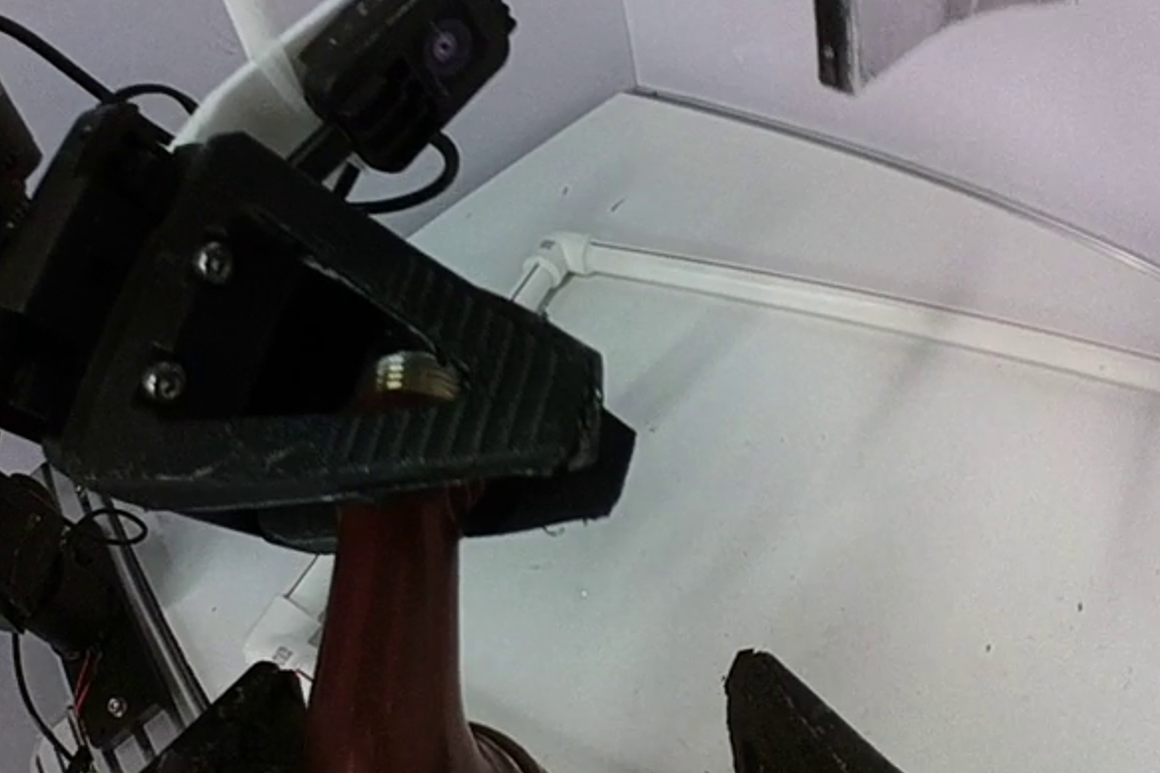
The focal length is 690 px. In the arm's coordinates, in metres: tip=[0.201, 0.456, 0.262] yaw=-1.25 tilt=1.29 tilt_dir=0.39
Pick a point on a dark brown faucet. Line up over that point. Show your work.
Dark brown faucet: pixel (386, 652)
Going straight down, the gripper lands: below the image
Error right in the image ≈ -0.014 m
Error up in the image ≈ 0.000 m
Image right, in the arm's axes = (cos(yaw), sin(yaw)) = (cos(-1.25), sin(-1.25)) = (0.315, -0.949)
Image up, in the arm's axes = (-sin(yaw), cos(yaw)) = (0.949, 0.315)
Move = error right × image right + error up × image up = -0.014 × (0.315, -0.949) + 0.000 × (0.949, 0.315) = (-0.004, 0.013) m
Goal = tip + move = (0.201, 0.456) + (-0.004, 0.013) = (0.197, 0.469) m
Distance to move = √((-0.004)² + 0.013²) = 0.014 m
Already lined up (within 0.02 m)? 0.014 < 0.02, so yes
